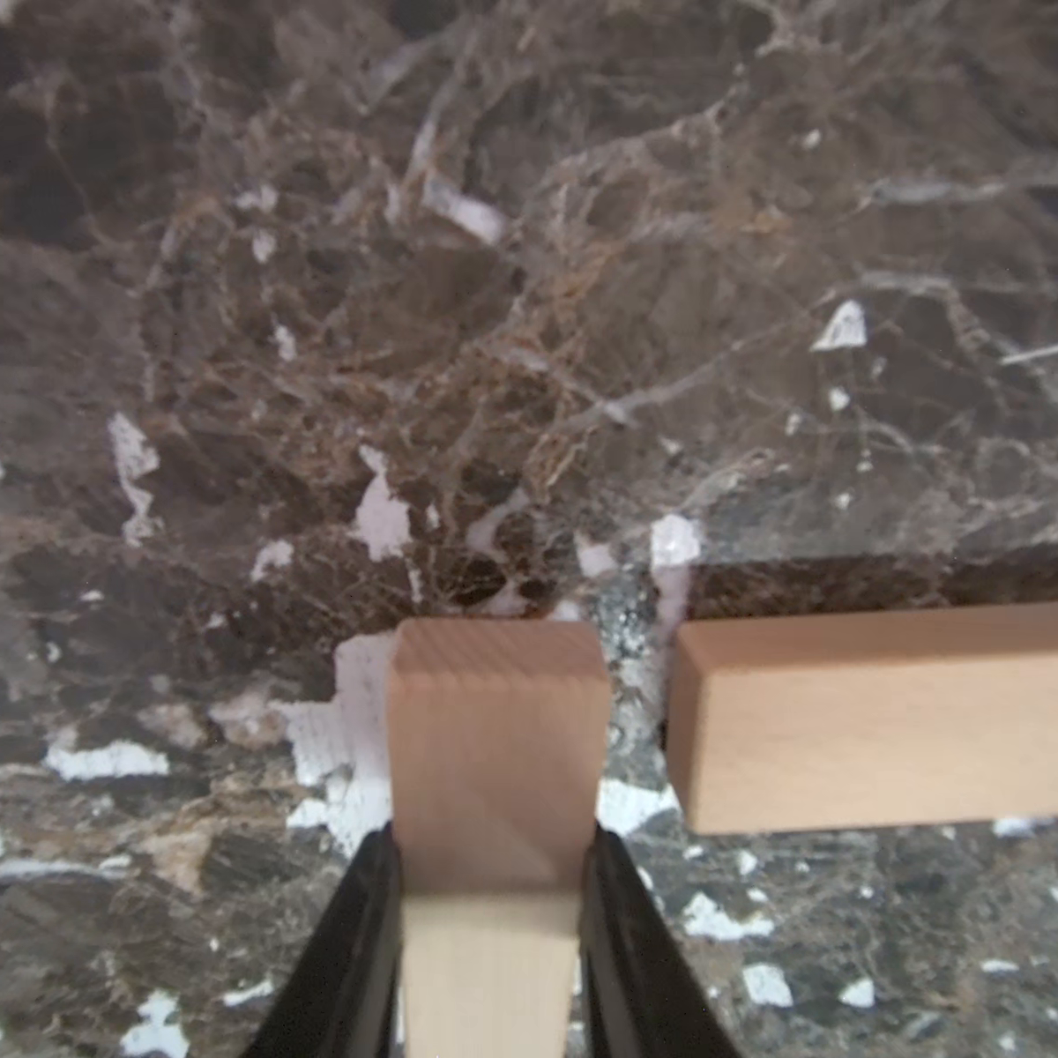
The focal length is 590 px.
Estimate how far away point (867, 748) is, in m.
0.091
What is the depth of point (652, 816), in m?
0.110
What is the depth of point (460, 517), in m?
0.090
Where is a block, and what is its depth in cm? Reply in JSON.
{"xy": [961, 714], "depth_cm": 9.0}
